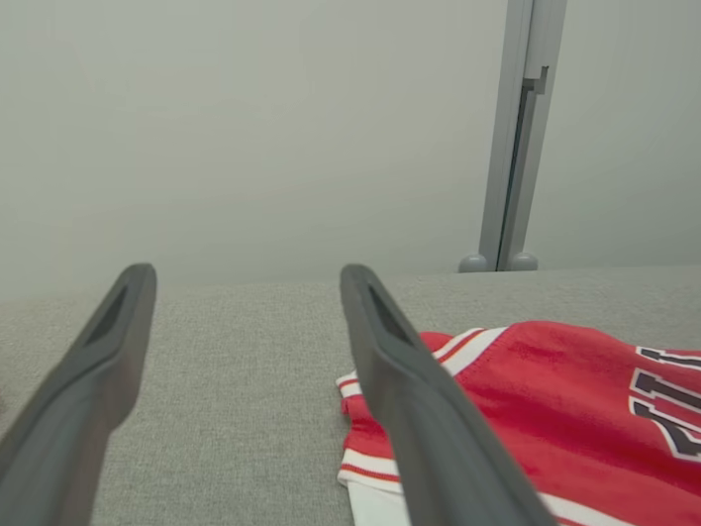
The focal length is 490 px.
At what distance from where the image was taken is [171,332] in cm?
35.9

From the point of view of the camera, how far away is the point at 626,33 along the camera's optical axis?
0.64 metres

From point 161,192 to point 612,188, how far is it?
63.0cm

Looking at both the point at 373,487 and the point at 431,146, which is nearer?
the point at 373,487

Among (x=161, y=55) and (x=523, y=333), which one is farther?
(x=161, y=55)

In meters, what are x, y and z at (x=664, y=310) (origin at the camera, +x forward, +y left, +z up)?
(0.391, -0.224, -0.034)

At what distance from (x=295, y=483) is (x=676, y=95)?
0.70 m

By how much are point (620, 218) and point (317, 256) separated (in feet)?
1.41

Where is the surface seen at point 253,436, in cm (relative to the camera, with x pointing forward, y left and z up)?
(26.2, 5.2, -9.5)

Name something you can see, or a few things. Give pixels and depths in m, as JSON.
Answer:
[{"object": "wall", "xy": [222, 101], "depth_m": 0.619}]

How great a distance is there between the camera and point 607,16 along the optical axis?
62.8 centimetres

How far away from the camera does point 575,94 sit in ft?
2.19

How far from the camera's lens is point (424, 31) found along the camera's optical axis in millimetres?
612

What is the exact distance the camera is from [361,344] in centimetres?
9.0

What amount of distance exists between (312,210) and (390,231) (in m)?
0.12

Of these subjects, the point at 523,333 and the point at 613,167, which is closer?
the point at 523,333

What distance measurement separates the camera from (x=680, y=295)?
1.359 feet

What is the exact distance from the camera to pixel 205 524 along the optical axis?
21.6 cm
